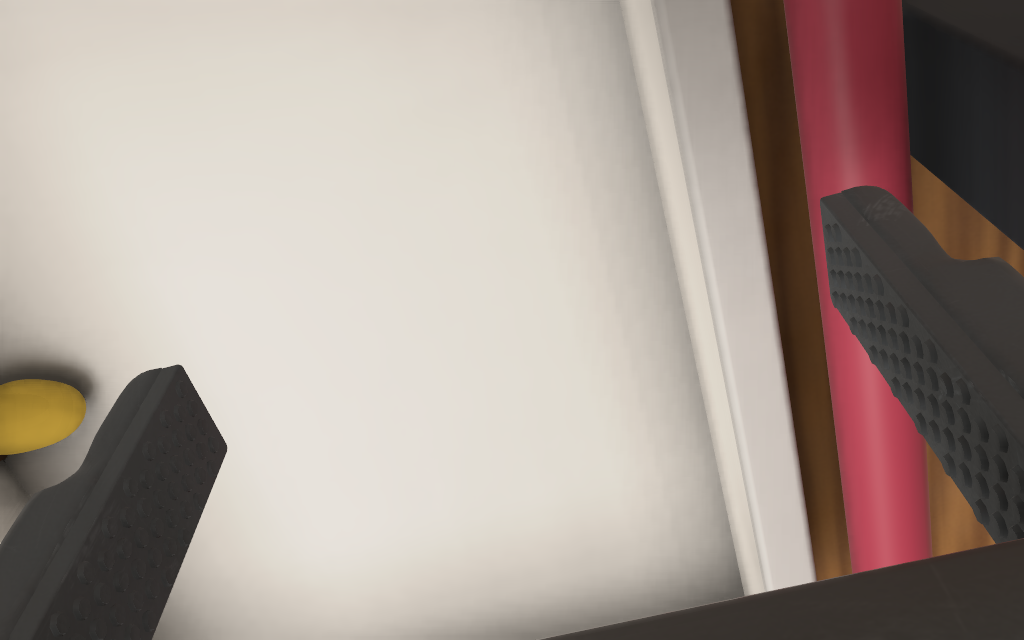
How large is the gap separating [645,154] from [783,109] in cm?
5.1

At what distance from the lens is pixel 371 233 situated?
321mm

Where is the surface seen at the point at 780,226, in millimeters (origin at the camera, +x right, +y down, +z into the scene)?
(100, -35, 333)

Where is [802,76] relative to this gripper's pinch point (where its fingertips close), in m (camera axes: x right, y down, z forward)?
(0.055, -0.047, 0.010)

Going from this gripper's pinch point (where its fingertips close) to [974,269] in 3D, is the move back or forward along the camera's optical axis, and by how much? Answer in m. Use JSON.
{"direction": "back", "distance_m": 0.041}

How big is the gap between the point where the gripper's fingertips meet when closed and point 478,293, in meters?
0.18

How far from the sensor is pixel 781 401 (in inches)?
8.37

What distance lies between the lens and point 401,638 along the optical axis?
42.9 cm

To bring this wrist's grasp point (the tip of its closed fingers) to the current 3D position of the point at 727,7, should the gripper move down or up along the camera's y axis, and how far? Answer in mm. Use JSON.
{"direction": "up", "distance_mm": 60}

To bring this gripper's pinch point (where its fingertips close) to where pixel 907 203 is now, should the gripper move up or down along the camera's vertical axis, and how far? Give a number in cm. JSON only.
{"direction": "up", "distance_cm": 2.5}

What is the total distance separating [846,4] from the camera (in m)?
0.15

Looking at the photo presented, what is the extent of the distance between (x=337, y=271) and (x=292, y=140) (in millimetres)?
51

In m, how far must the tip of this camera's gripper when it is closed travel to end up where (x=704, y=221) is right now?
0.06

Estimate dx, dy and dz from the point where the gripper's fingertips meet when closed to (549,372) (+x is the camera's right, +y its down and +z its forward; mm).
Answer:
(17, 19, 199)

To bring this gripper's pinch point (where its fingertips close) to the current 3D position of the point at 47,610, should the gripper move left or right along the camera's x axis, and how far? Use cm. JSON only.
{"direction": "left", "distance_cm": 5.5}

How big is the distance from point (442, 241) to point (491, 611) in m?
0.19

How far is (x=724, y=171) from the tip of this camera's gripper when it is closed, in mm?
62

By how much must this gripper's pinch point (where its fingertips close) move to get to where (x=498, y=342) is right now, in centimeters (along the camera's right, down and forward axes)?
(-0.3, 0.7, 19.1)

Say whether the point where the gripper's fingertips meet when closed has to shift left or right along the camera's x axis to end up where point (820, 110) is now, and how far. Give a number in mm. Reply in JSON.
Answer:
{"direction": "right", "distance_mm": 59}

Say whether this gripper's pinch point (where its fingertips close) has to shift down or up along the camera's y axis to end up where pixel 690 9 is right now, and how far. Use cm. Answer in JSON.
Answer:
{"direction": "up", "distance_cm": 6.0}
